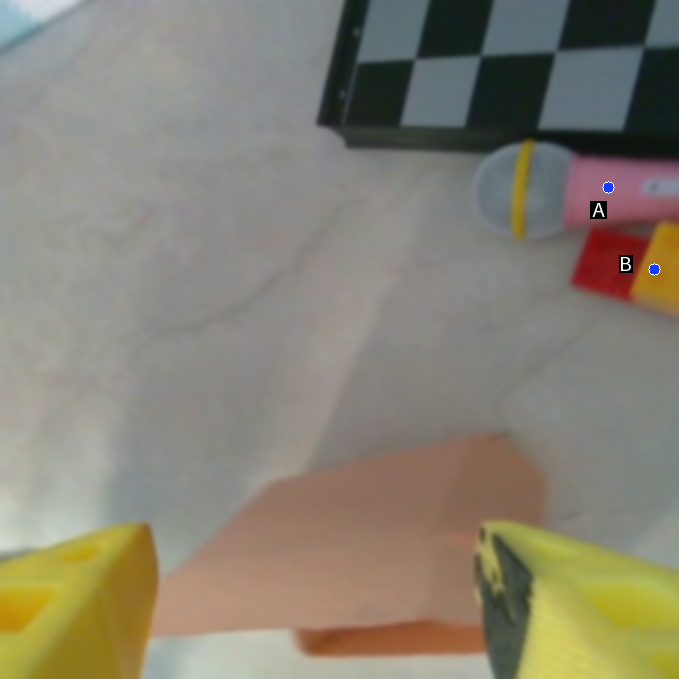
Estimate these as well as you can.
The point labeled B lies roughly 21.7 centimeters from the fingertips.
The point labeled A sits 25.4 centimeters from the gripper's fingertips.
